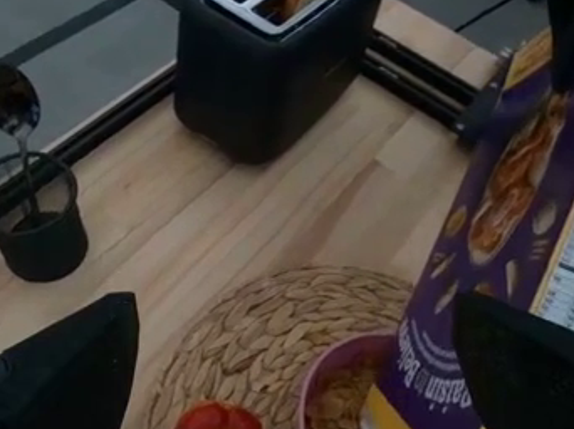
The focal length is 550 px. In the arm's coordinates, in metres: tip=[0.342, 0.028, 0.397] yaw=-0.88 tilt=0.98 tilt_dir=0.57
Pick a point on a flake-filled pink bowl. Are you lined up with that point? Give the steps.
Flake-filled pink bowl: pixel (344, 421)
Going straight down, the gripper lands: below the picture
Error right in the picture ≈ 0.121 m
Error up in the picture ≈ 0.079 m
Picture right, in the arm's axes = (cos(yaw), sin(yaw)) = (cos(-0.88), sin(-0.88)) = (0.637, -0.771)
Picture up, in the arm's axes = (-sin(yaw), cos(yaw)) = (0.771, 0.637)
Move = error right × picture right + error up × picture up = 0.121 × (0.637, -0.771) + 0.079 × (0.771, 0.637) = (0.138, -0.043) m
Target = tip + move = (0.342, 0.028) + (0.138, -0.043) = (0.480, -0.015) m
Length of the move = √(0.138² + (-0.043)²) = 0.145 m
Lined up (within 0.02 m)? 0.145 ≥ 0.02, so no
